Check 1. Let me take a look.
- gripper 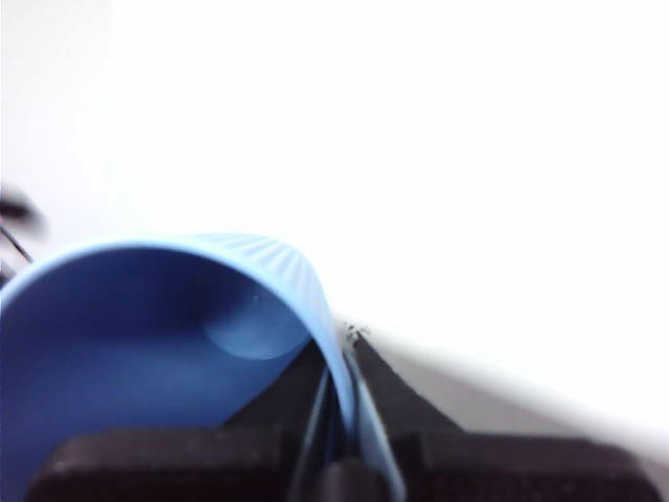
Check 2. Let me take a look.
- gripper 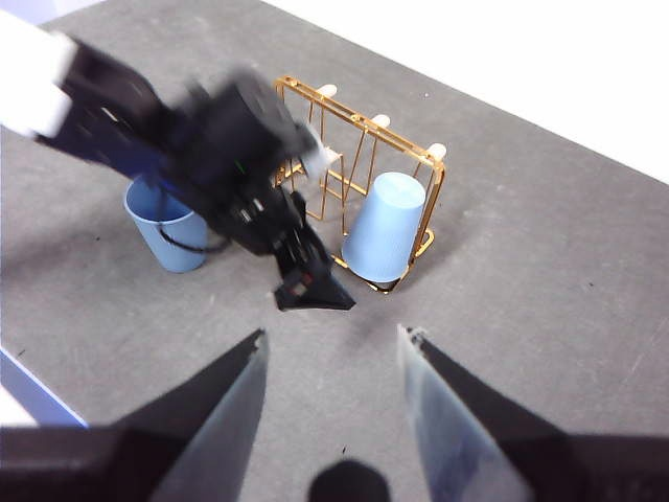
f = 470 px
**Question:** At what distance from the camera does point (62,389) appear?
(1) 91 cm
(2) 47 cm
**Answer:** 2

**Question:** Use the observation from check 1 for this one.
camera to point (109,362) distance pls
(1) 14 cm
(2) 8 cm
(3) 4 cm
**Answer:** 1

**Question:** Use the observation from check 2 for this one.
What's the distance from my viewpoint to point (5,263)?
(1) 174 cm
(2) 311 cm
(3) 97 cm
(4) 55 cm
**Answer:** 4

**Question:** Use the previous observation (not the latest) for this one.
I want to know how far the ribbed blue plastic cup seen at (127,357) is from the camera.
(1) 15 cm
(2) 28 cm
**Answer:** 1

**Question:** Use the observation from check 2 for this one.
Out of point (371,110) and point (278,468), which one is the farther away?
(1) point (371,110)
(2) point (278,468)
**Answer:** 1

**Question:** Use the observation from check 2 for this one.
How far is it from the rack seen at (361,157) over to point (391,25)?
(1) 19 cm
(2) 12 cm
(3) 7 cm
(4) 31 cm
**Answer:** 4

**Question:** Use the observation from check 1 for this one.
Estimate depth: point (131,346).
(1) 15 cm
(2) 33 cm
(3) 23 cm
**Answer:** 1

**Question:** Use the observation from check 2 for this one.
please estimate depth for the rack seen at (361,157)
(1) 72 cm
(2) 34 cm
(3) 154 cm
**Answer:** 1

